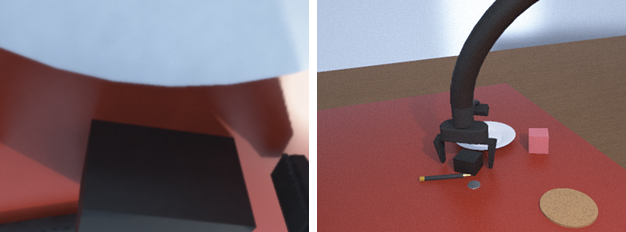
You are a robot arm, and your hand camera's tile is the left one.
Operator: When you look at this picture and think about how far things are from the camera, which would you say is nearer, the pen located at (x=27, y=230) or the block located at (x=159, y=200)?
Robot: block
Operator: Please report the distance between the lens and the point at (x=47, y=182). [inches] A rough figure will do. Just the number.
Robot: 6
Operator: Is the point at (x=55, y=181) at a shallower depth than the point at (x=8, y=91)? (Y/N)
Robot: N.
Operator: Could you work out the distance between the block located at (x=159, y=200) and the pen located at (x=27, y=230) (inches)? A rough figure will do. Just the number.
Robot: 3
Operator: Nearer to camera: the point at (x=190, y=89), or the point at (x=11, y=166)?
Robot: point at (x=190, y=89)
